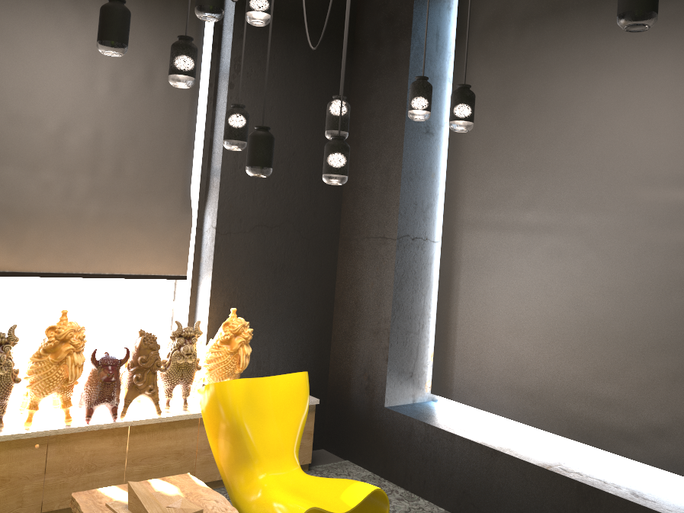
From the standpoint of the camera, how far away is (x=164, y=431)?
4.24m

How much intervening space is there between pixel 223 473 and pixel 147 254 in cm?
165

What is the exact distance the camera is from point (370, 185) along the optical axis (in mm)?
5169

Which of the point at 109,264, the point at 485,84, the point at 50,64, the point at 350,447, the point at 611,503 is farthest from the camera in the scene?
the point at 350,447

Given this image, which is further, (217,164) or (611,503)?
(217,164)

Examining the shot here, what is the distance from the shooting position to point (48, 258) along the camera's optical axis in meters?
4.31

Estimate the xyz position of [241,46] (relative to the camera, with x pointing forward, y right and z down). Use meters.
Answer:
(4.77, -0.73, -1.52)

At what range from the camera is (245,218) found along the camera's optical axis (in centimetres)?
491

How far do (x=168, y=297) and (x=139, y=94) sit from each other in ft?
5.01

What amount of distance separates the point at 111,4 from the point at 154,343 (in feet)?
6.93

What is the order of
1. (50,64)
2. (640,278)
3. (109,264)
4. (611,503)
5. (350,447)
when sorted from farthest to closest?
(350,447)
(109,264)
(50,64)
(640,278)
(611,503)

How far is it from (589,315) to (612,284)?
0.25 m

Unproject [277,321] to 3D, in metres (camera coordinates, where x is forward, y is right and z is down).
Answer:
(5.15, -0.49, 0.49)

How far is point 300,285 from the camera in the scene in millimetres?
5255

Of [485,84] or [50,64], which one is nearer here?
[50,64]

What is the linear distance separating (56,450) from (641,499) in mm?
3125

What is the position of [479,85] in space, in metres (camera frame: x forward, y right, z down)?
(4.90, 1.01, -1.26)

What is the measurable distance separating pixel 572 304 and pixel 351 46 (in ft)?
8.77

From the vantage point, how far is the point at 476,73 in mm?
4922

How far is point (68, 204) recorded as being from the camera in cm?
435

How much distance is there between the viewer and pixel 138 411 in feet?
14.0

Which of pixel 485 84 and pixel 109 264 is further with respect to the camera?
pixel 485 84

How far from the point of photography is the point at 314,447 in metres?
5.47
